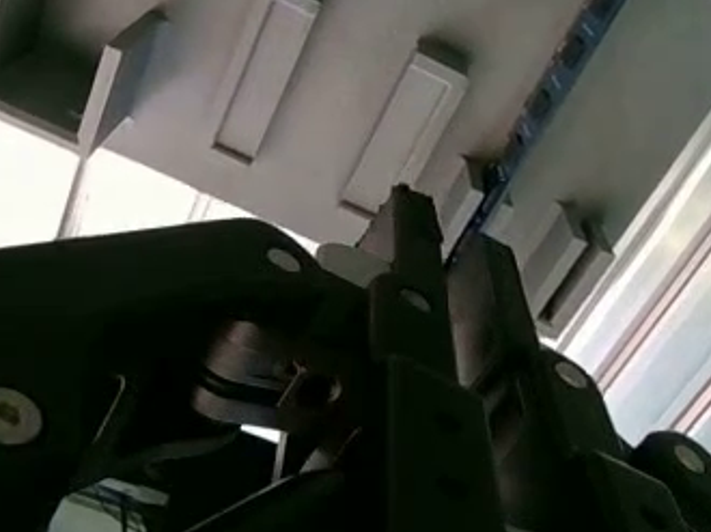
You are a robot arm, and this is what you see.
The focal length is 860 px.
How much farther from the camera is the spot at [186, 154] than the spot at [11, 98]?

approx. 3.9 centimeters

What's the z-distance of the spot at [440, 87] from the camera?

approx. 25.1 centimeters

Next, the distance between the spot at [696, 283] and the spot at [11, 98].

approx. 22.7 centimeters

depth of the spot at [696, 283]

approx. 29.5 centimeters

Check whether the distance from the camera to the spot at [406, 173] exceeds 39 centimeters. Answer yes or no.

no

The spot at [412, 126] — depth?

approx. 25.8 centimeters

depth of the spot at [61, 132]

approx. 23.7 centimeters

